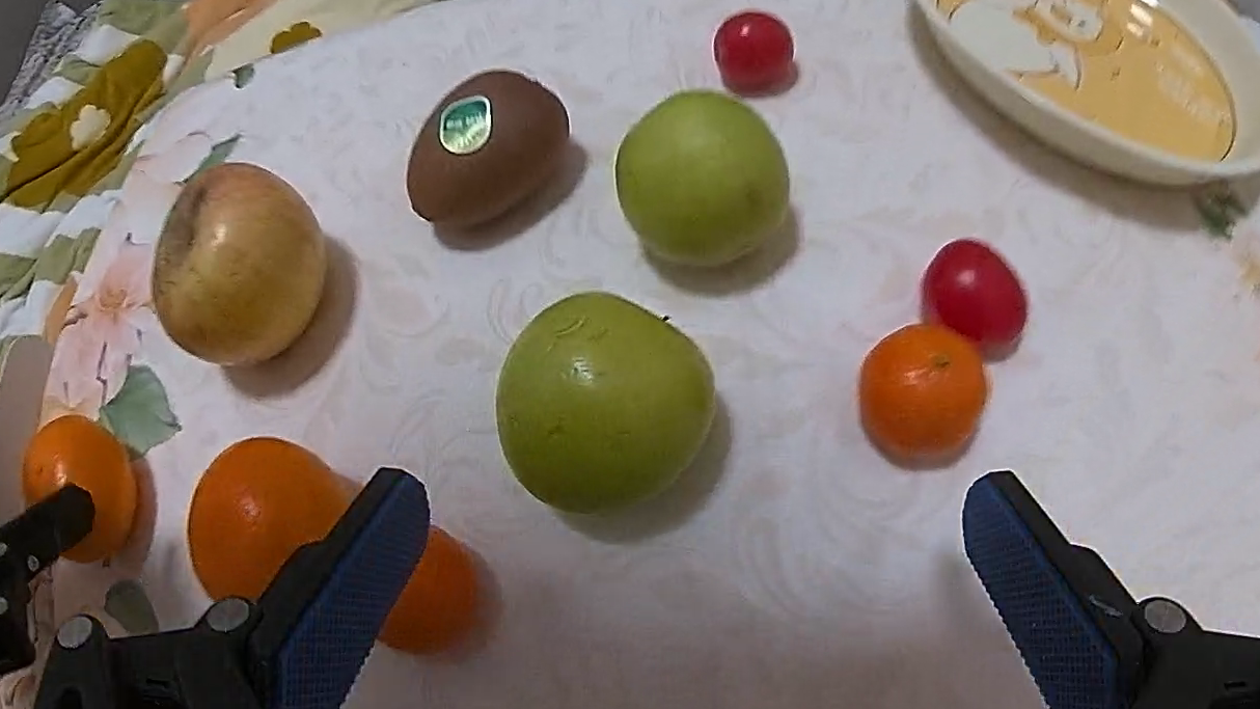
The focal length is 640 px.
- In three-dimensional space, how far apart are the cream plate at [1085, 138] and the mandarin at [921, 405]? Answer in cm. Tell me briefly.
- Just about 12 cm.
- What would you say the width of the green apple at [606, 405] is? Answer in cm. Tell me briefly.
- Roughly 5 cm.
- Distance of the yellow-red apple at [239, 265] from the lens? Answer in cm. Tell me briefly.
- Estimated at 16 cm.
- The green apple at [606, 405] or the kiwi at [488, 143], which one's closer? Tell me briefly.
- The green apple is closer.
- What's the depth of the white flowered tablecloth at [794, 680] in this frame? Answer in cm. Tell me briefly.
- Its depth is about 14 cm.
